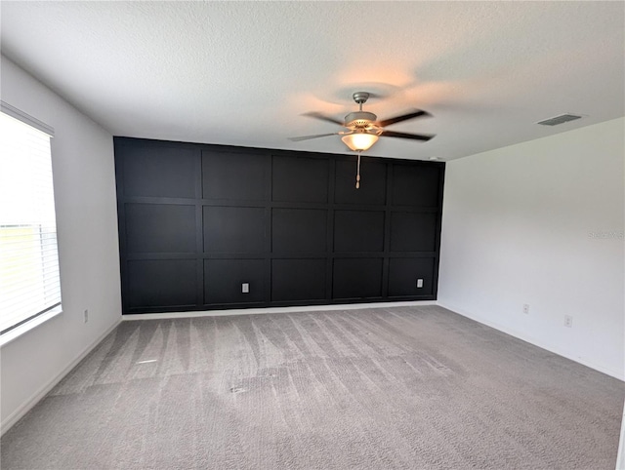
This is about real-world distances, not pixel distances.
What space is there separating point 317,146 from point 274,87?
1.93m

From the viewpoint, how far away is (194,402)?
2.21 metres

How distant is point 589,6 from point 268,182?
3.57 meters

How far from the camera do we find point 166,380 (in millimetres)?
2488

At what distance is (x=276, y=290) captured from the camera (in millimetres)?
4449

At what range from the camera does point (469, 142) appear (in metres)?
3.67

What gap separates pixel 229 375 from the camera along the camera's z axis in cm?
259

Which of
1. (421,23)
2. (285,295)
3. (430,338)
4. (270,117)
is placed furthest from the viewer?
(285,295)

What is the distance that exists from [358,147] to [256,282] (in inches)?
107

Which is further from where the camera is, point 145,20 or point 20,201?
point 20,201

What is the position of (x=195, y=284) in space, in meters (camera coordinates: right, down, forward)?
(-1.67, 0.71, 4.15)

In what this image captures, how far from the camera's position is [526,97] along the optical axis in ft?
7.38

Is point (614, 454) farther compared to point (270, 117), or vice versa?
point (270, 117)

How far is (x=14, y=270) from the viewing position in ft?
6.43

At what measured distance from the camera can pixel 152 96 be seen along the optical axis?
94.0 inches

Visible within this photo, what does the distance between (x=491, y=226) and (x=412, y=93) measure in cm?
272

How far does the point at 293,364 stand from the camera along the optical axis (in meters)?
2.84

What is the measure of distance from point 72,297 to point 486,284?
492 centimetres

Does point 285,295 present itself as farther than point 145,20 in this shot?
Yes

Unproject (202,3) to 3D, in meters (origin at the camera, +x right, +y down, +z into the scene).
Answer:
(-0.51, -1.07, 1.34)

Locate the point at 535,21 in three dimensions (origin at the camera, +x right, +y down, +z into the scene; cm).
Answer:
(108, -103, 141)

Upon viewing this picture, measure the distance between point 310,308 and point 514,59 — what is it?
3793mm

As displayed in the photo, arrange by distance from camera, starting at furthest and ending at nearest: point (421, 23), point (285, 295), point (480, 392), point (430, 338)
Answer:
1. point (285, 295)
2. point (430, 338)
3. point (480, 392)
4. point (421, 23)
